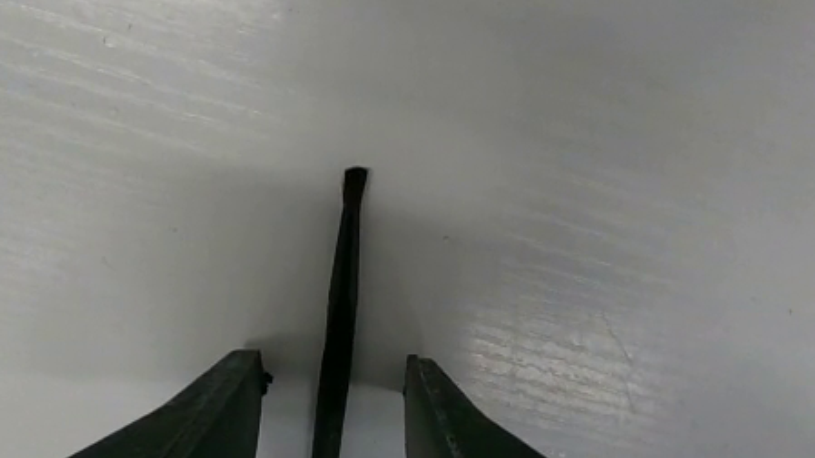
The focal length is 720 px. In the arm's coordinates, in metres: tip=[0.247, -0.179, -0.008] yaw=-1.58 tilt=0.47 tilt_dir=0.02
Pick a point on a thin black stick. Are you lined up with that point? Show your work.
Thin black stick: pixel (345, 269)
Where the gripper would land: (326, 370)
Error right in the image ~ 0.005 m
Error up in the image ~ 0.027 m
Image right, in the arm's axes = (cos(yaw), sin(yaw)) = (cos(-1.58), sin(-1.58)) = (-0.009, -1.000)
Image up, in the arm's axes = (-sin(yaw), cos(yaw)) = (1.000, -0.009)
Move = error right * image right + error up * image up = 0.005 * (-0.009, -1.000) + 0.027 * (1.000, -0.009) = (0.027, -0.005) m
New position = tip + move = (0.247, -0.179) + (0.027, -0.005) = (0.274, -0.184) m
Length of the move = sqrt(0.027**2 + (-0.005)**2) = 0.027 m
Lined up (within 0.02 m)? 0.027 >= 0.02, so no
